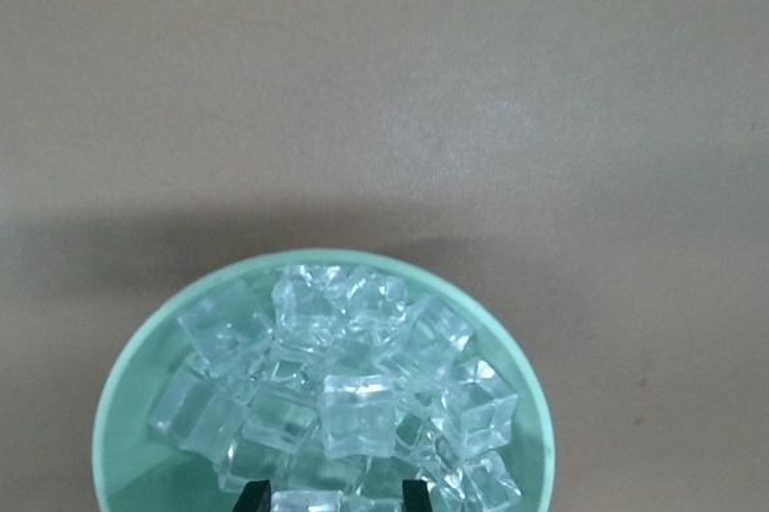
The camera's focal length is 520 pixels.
The width across the ice at (357,411) works out to 24 mm.
In this image, the depth of the ice at (357,411) is roughly 163 mm.
The bowl at (121,398) sits 149 mm from the camera.
